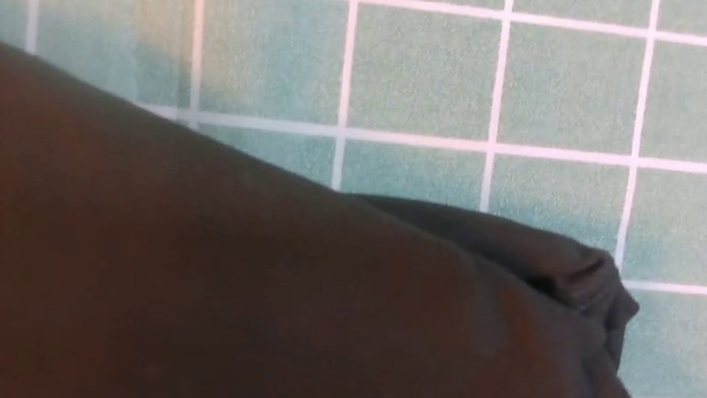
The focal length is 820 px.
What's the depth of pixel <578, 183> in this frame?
around 27.4 centimeters
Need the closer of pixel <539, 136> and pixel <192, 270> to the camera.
pixel <192, 270>
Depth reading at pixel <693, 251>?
around 28.4 centimeters
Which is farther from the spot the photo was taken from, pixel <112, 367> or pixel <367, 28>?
pixel <367, 28>
